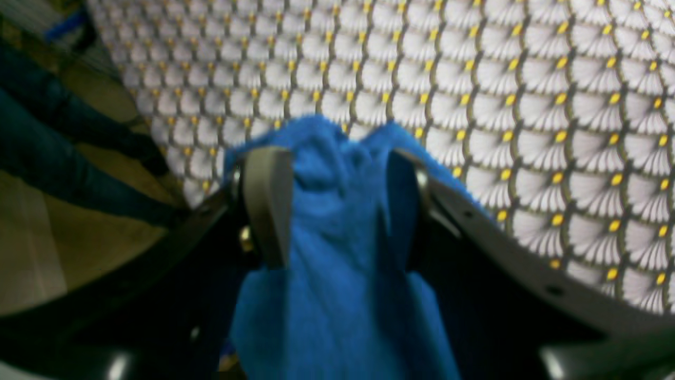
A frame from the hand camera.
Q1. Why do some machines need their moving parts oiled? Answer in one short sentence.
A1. Oil reduces friction and wear between the moving parts.

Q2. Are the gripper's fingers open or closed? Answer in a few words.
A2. Open, at least partly

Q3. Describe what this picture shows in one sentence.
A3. Two dark gripper fingers reach over a crumpled blue cloth lying on a surface with a repeating pale fan-shaped pattern and yellow accents.

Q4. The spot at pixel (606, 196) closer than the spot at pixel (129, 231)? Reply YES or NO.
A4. YES

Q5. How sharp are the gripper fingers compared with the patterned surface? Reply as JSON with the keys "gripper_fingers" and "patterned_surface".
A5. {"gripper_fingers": "blurry", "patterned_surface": "sharper"}

